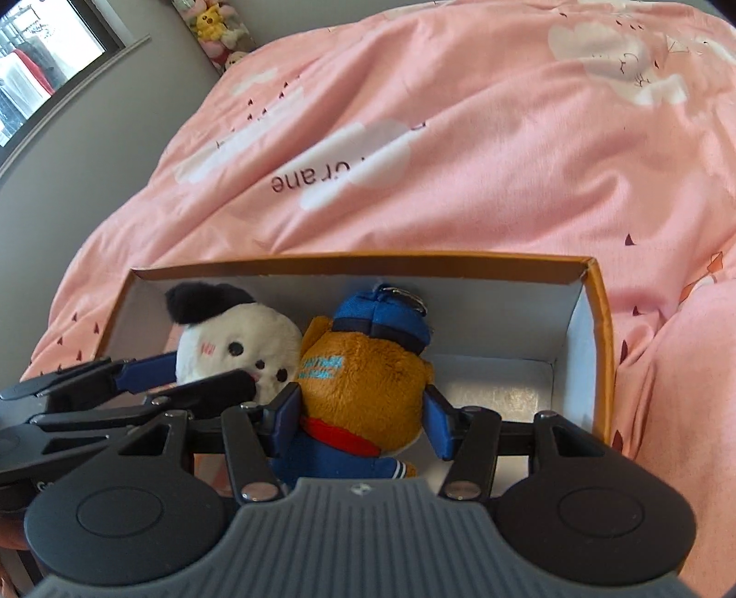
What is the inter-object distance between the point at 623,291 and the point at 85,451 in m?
0.283

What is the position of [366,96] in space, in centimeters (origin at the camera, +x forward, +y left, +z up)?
(30.6, -0.3, 21.8)

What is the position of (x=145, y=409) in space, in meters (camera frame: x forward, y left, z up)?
(0.108, 0.083, -0.038)

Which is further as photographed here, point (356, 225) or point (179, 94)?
point (179, 94)

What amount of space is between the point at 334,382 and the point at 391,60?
1.092 ft

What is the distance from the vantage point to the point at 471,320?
0.166 metres

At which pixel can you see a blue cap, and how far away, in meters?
(376,313), 0.139 meters

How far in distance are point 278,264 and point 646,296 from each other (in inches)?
8.89

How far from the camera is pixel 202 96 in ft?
4.616

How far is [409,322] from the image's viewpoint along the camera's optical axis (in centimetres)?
13.8

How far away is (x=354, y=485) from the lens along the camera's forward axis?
57mm

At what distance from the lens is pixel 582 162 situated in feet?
0.667

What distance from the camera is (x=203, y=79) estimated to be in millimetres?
1372

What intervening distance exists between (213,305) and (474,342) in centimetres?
14.2

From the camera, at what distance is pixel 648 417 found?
0.419 feet

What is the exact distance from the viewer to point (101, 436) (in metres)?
0.086

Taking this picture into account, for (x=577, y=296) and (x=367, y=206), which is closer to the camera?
(x=577, y=296)

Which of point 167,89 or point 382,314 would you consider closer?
point 382,314

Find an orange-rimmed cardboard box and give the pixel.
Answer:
(598, 322)

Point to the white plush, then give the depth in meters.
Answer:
[233, 341], 0.158 meters
